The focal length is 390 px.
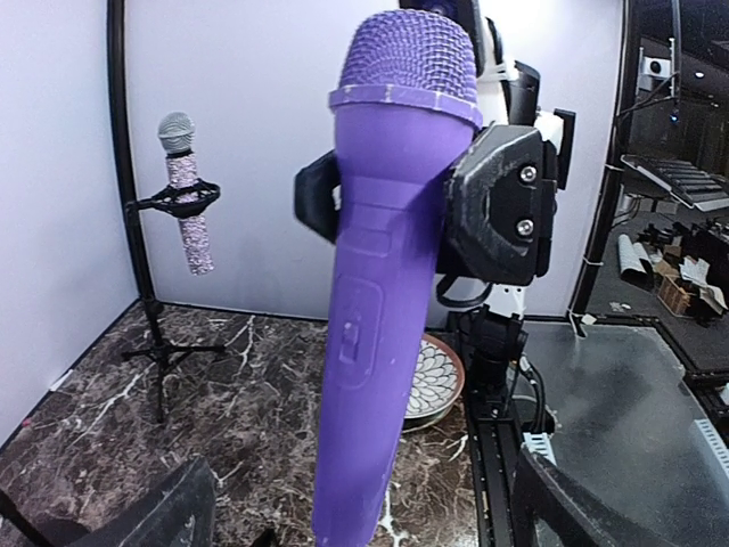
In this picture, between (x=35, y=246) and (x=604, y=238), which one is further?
(x=604, y=238)

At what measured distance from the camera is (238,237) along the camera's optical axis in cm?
80.7

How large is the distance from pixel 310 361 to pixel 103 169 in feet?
1.919

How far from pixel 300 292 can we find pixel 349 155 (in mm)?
745

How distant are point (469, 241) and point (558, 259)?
74.9 centimetres

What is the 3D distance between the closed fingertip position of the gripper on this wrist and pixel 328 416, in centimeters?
4.5

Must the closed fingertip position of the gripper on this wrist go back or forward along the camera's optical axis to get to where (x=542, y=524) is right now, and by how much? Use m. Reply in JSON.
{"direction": "back", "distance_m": 0.018}

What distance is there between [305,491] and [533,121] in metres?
0.467

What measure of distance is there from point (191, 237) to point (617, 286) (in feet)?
10.228

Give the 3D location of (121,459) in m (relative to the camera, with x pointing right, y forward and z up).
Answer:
(-0.331, 0.443, -0.262)

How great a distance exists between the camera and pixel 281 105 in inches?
26.56

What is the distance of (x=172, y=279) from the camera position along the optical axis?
877 mm

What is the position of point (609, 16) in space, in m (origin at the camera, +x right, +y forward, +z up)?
(0.471, 0.504, 0.477)

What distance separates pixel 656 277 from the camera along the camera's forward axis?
2.643 meters

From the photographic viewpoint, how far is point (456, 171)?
0.323 feet

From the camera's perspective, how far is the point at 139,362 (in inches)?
24.90

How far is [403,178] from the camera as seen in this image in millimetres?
108

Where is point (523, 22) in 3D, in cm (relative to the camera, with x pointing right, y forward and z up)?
(29.4, 54.2, 44.2)

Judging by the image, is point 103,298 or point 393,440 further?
point 103,298

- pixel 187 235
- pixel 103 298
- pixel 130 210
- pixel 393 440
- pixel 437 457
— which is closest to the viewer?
pixel 393 440

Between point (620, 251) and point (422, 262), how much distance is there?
12.558ft

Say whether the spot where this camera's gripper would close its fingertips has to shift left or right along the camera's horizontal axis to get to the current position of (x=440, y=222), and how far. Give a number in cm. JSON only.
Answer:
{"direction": "right", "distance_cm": 2.4}

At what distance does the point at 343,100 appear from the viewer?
108mm

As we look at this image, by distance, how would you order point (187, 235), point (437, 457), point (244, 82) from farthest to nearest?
1. point (244, 82)
2. point (187, 235)
3. point (437, 457)

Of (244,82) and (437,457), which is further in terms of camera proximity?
(244,82)

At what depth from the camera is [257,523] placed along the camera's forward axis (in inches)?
15.41

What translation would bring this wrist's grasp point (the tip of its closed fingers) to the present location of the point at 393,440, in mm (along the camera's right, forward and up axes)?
(12, 46, -8)
